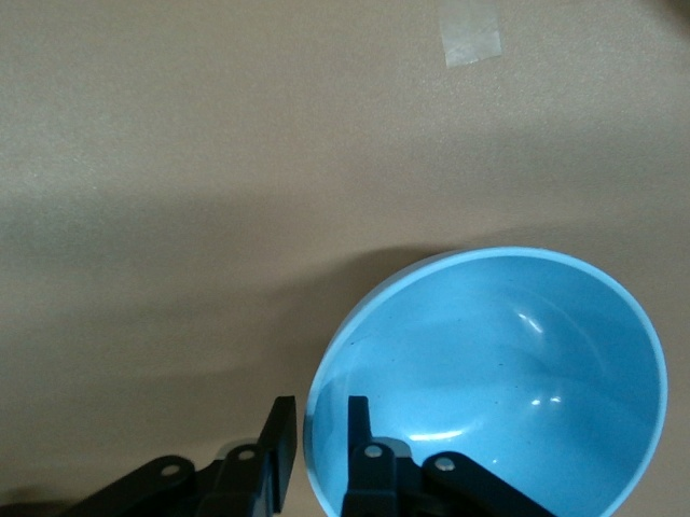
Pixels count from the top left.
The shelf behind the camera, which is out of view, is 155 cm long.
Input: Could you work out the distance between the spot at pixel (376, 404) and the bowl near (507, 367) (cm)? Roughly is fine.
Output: About 6 centimeters
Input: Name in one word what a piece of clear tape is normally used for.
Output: Sticking
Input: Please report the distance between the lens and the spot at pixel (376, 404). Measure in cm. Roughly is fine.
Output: About 19 centimeters
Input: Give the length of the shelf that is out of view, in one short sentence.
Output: The shelf is 155 cm long.
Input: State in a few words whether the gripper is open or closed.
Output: It is open
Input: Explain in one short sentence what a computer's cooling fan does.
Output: It moves air through the computer to keep its parts from overheating.
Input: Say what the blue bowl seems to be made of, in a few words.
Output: Shiny, hard plastic
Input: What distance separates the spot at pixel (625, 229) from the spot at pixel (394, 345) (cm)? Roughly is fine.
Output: About 12 centimeters
